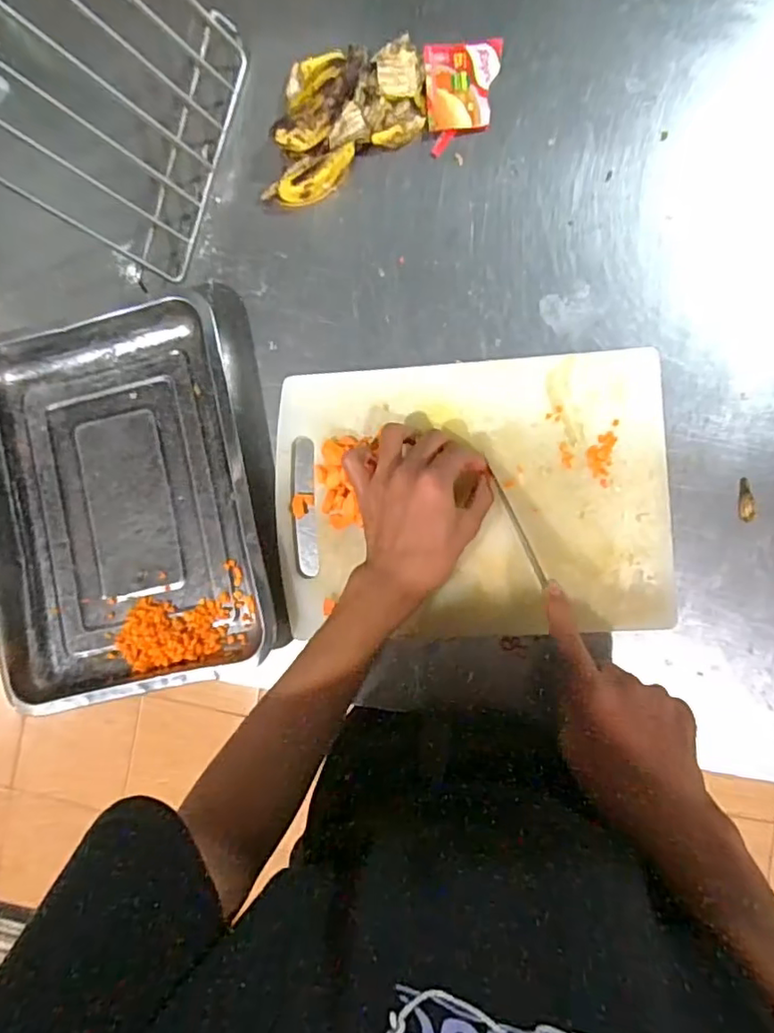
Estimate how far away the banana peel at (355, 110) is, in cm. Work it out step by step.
Opposite edges: (317, 55), (316, 204)
Physical size ≈ 13.7 cm
Apparent size = √((317 − 316)² + (204 − 55)²) = 149 px
Focal length ≈ 580 px
Depth = focal length × physical size / apparent size = 580 × 13.7 / 149 = 53.3 cm
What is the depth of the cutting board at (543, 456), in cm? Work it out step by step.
Opposite edges: (274, 494), (670, 494)
Physical size ≈ 34.6 cm
Apparent size = 670 − 274 = 396 px
Depth = focal length × physical size / apparent size = 580 × 34.6 / 396 = 50.7 cm
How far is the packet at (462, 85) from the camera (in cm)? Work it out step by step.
Opposite edges: (462, 43), (462, 132)
Physical size ≈ 8.2 cm
Apparent size = 132 − 43 = 89 px
Depth = focal length × physical size / apparent size = 580 × 8.2 / 89 = 53.4 cm
